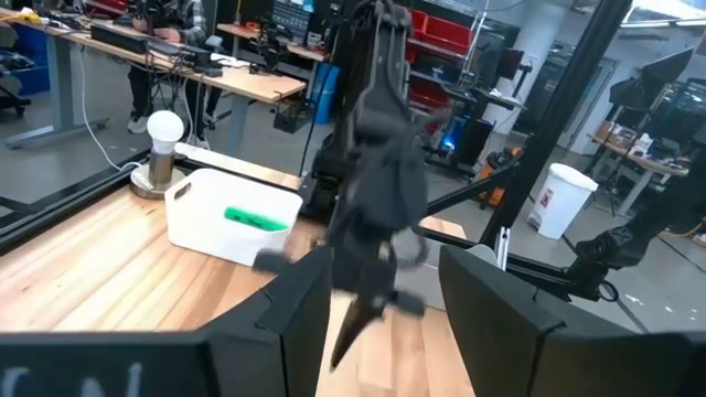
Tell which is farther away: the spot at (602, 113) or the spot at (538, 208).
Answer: The spot at (602, 113), I'd say.
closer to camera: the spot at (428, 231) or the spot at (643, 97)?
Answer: The spot at (428, 231) is closest.
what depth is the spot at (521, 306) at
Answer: Looks like 0.07 meters.
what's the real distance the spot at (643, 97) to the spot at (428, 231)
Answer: ~4.37 meters
